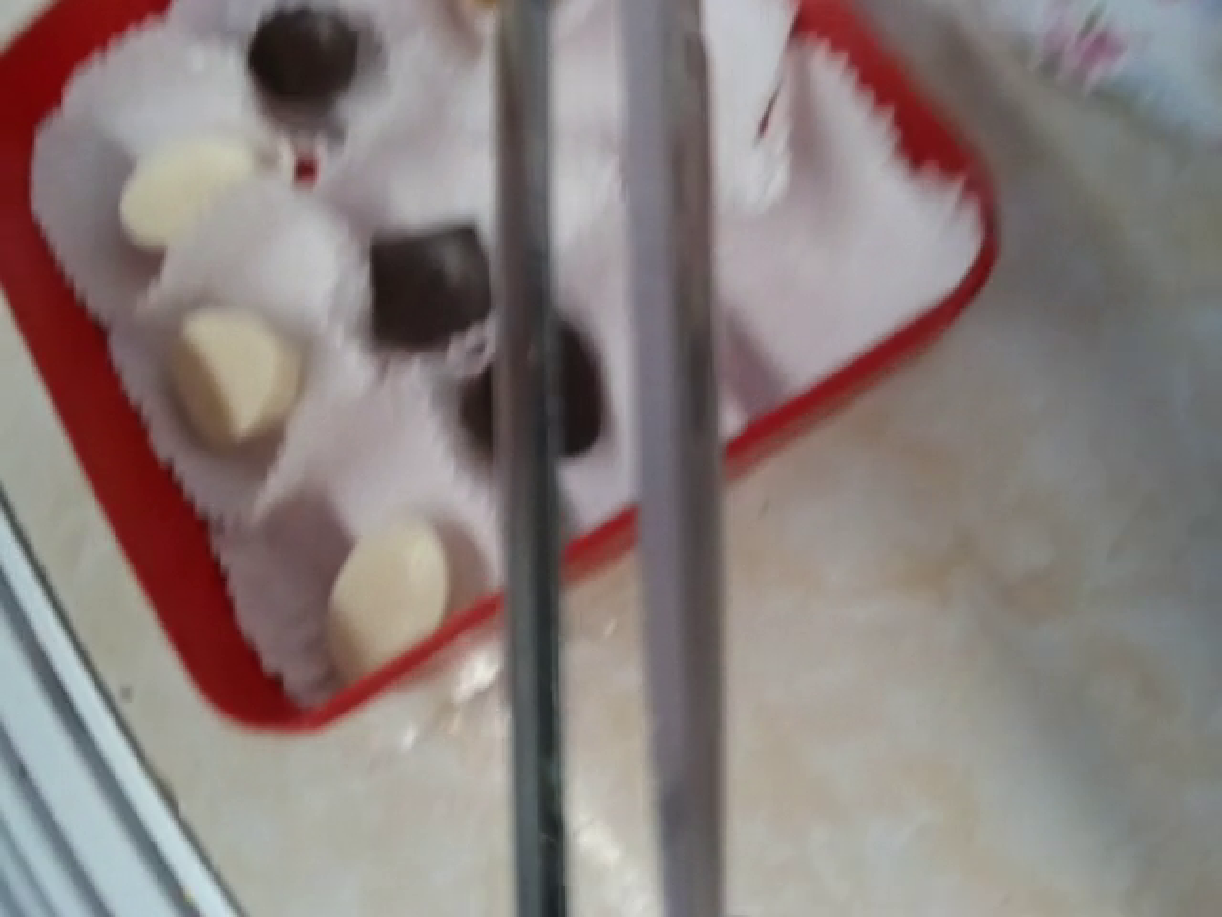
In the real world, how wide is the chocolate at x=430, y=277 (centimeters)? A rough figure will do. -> 3 centimeters.
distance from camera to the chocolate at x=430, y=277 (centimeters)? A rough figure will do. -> 22 centimeters.
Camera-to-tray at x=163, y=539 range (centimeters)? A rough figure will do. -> 20 centimeters.
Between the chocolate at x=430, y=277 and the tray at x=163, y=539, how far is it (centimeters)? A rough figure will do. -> 8 centimeters.
